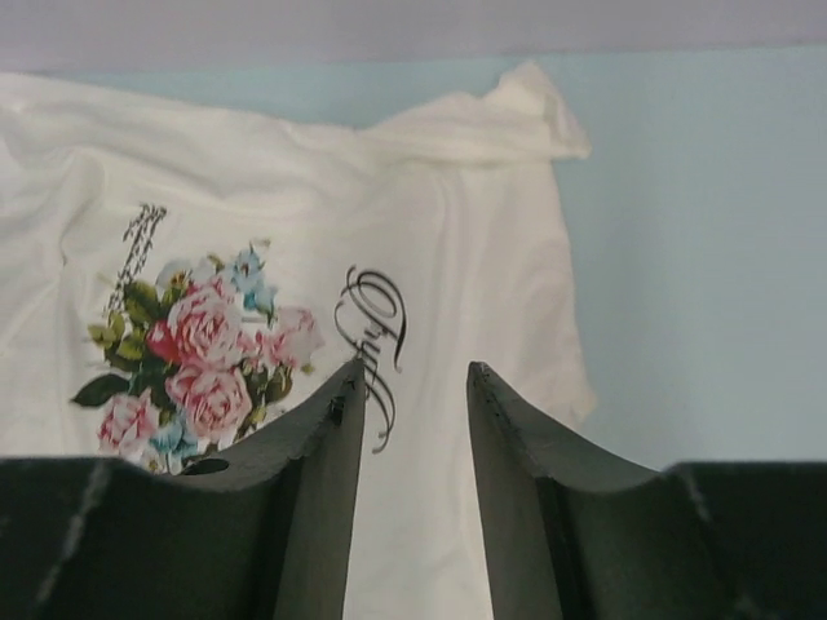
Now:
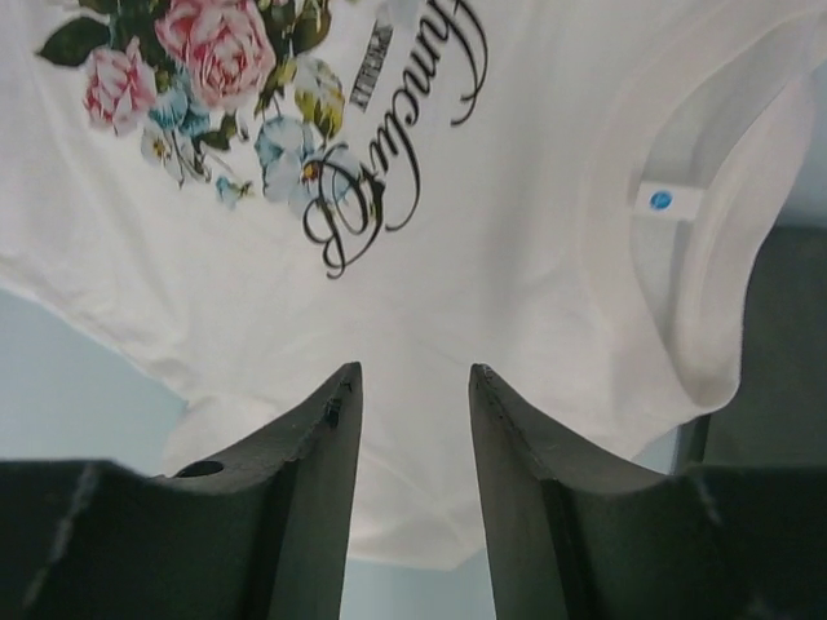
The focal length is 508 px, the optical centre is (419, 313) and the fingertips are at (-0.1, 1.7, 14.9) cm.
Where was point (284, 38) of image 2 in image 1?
[259, 393]
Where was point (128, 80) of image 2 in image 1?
[137, 417]
